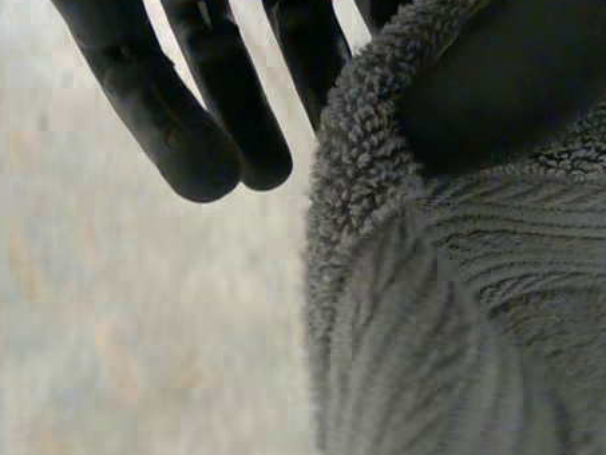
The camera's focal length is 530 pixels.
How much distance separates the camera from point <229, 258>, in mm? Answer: 570 mm
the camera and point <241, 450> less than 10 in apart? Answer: No
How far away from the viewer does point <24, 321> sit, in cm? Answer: 53.8 cm
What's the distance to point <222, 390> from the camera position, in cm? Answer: 55.3 cm
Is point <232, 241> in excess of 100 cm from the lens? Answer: No
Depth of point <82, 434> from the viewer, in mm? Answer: 527 mm
